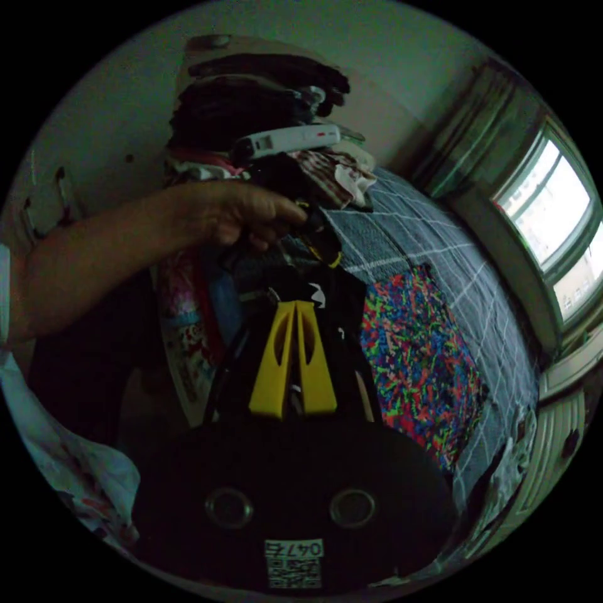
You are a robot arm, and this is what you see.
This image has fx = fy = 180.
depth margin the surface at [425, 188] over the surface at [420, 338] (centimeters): 103.3
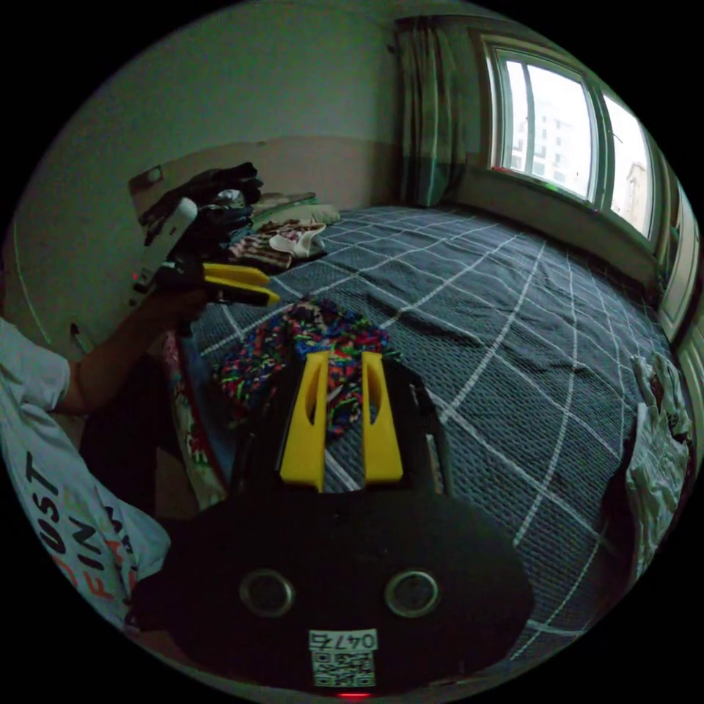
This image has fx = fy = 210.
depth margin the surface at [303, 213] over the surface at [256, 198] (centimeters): 24.3
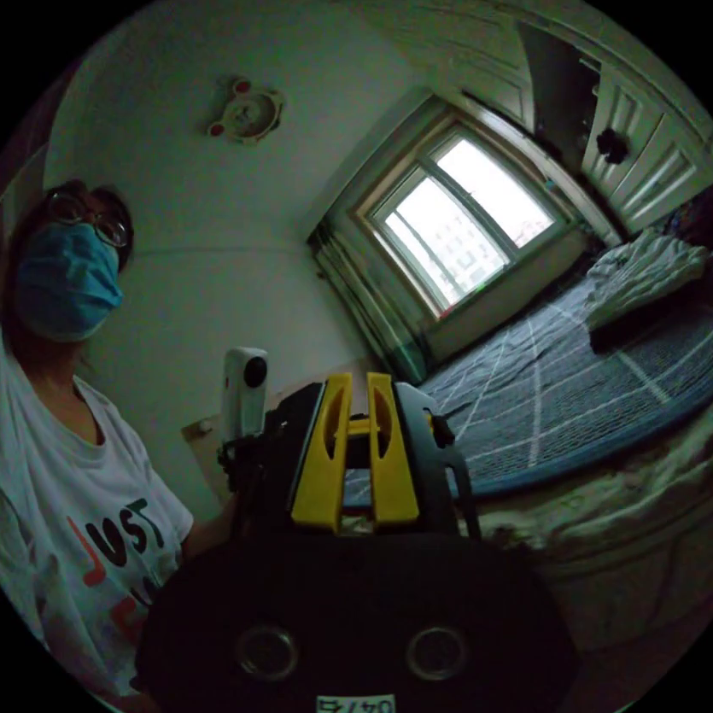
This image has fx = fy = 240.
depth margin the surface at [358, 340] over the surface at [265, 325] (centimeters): 64.0
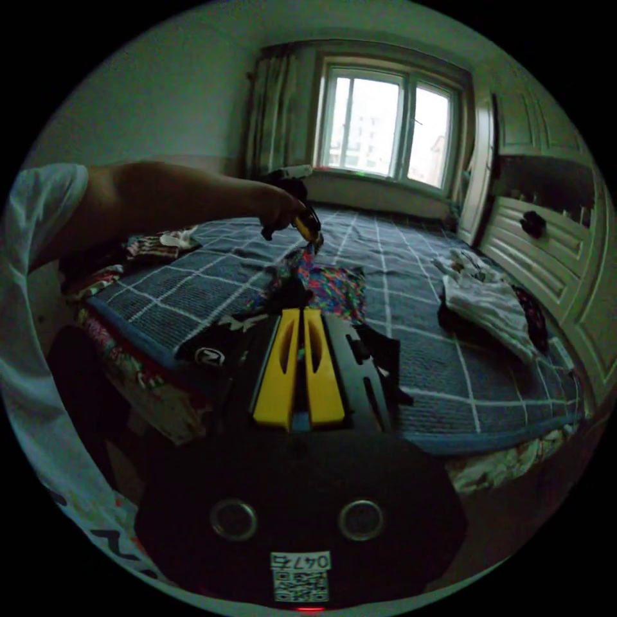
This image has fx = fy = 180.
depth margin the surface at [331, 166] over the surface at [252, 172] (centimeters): 31.1
